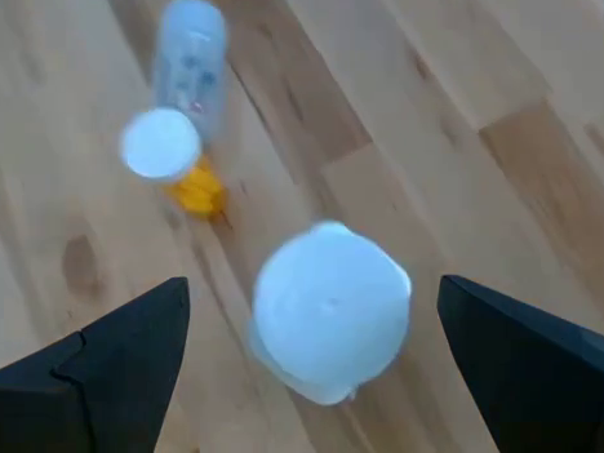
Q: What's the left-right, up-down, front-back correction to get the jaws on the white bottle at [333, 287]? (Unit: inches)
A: 0.1 inches to the right, 0.2 inches up, 0.2 inches back.
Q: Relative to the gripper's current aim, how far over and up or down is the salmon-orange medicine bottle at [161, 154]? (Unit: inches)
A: 2.0 inches to the left, 1.1 inches up.
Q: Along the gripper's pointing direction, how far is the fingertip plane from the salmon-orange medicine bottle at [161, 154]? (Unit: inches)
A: 1.8 inches.
